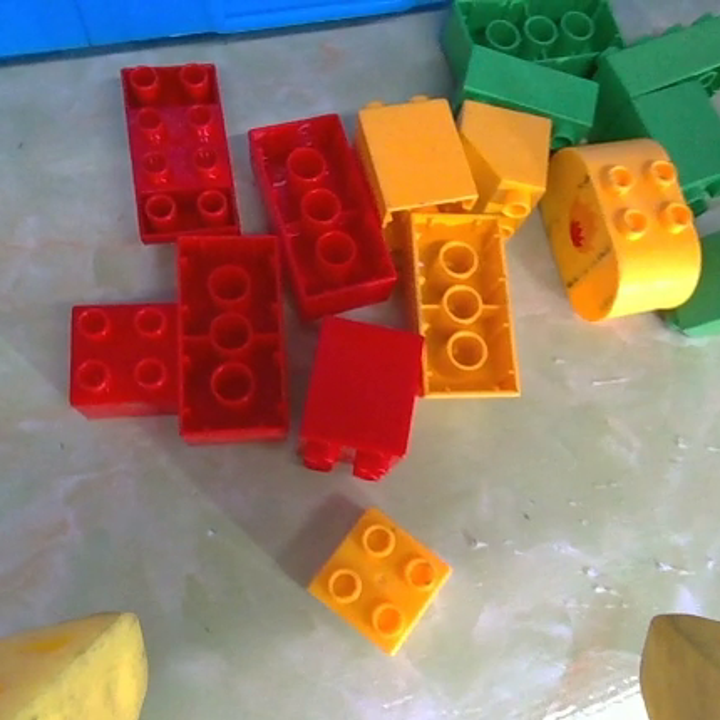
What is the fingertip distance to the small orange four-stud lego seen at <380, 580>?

~10.1 cm

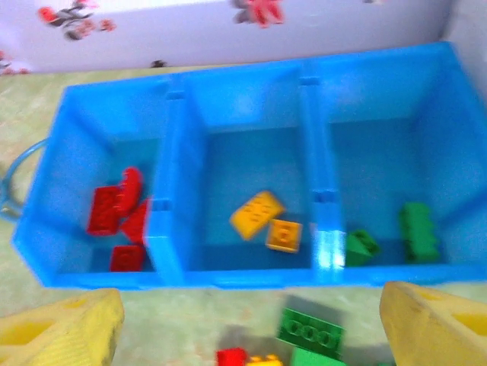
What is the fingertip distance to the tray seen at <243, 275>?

~21.1 cm

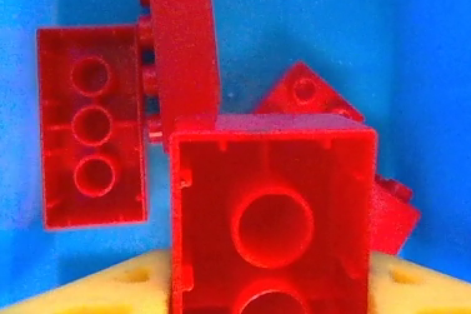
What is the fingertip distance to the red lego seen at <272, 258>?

~1.8 cm

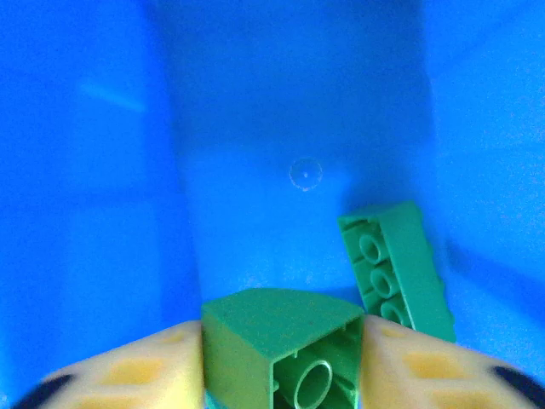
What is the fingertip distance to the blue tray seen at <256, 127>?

~10.5 cm

